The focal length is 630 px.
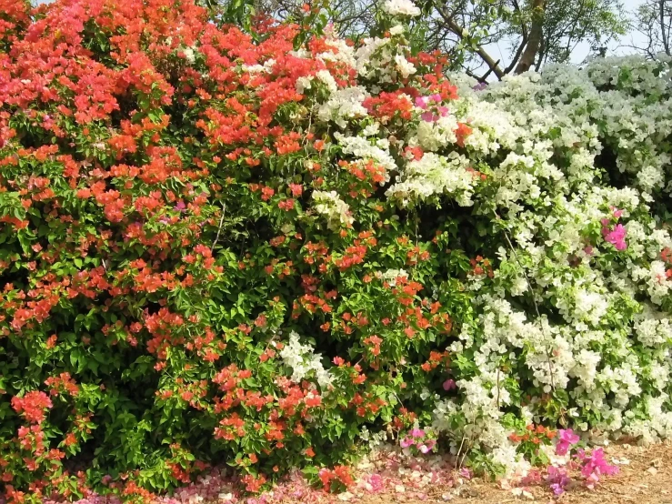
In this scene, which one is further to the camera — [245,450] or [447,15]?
[447,15]

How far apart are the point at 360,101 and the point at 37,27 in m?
1.90

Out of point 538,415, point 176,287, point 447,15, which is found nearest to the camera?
point 176,287

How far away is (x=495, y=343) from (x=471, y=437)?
53cm

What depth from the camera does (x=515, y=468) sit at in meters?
3.38

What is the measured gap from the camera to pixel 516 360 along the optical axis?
3.62 metres

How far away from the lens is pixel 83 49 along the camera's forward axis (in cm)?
363

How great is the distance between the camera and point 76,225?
3133mm

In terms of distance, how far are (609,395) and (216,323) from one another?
2411mm

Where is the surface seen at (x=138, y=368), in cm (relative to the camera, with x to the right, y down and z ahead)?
(-100, 59, 321)

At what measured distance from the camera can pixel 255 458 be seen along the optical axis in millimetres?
3125

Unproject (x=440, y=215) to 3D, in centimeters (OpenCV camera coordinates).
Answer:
(62, -22, 375)

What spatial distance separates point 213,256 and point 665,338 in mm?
2845

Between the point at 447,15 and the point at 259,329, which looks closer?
the point at 259,329

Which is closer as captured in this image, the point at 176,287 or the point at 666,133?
the point at 176,287

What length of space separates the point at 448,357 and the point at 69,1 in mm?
3068

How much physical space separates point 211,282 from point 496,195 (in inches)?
66.5

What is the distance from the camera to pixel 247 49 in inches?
157

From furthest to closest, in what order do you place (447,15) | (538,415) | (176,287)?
(447,15) > (538,415) > (176,287)

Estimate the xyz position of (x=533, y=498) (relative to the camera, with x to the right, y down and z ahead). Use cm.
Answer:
(98, 123, 315)

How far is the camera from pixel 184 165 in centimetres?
349

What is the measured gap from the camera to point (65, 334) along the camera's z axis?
125 inches

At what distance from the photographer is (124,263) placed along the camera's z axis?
10.2 feet
